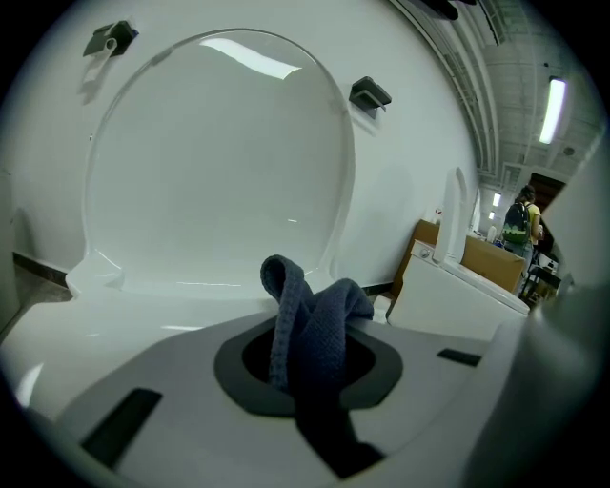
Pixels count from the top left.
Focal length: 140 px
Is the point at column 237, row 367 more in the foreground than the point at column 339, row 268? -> yes
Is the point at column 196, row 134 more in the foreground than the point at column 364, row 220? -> yes
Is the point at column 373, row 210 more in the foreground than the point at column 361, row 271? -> yes
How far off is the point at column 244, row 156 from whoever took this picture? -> 14.1 cm
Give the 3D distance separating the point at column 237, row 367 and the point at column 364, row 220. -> 74.8 cm
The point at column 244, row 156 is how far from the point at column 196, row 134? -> 6.0 cm
